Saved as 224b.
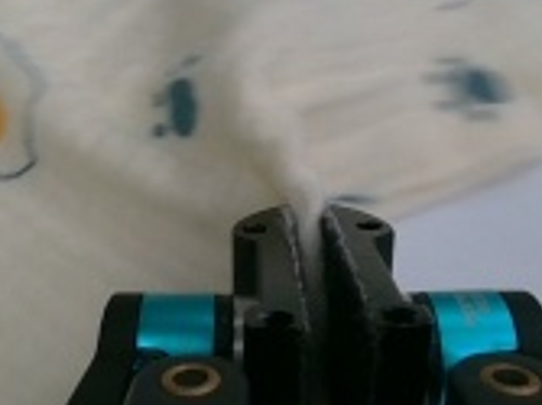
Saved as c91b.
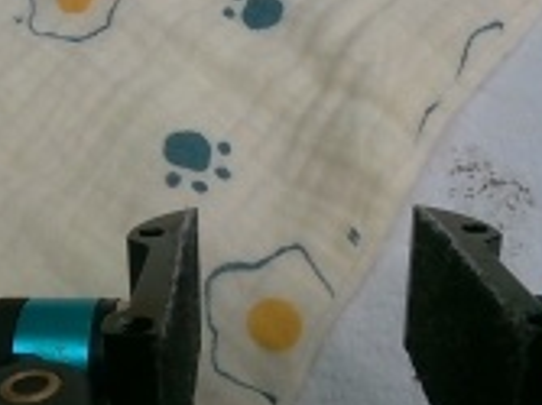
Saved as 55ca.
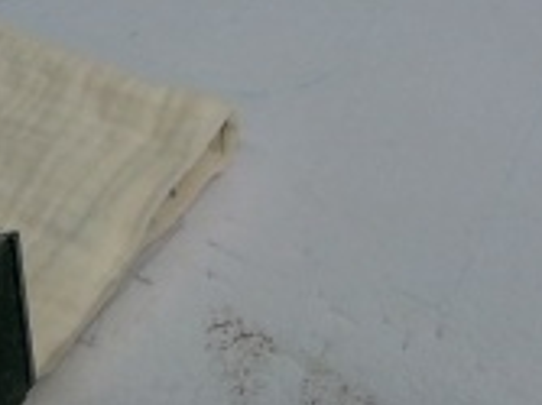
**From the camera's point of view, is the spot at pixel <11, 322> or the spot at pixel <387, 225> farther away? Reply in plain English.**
The spot at pixel <387, 225> is more distant.

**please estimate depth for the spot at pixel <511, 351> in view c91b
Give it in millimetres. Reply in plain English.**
Around 74 mm.

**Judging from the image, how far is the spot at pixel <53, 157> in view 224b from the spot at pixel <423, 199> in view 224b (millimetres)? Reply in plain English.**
Just about 76 mm.

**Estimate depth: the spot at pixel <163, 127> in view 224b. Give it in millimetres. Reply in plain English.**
Maybe 159 mm.

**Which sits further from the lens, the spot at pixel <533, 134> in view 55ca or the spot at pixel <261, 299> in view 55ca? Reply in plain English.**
I'd go with the spot at pixel <533, 134> in view 55ca.

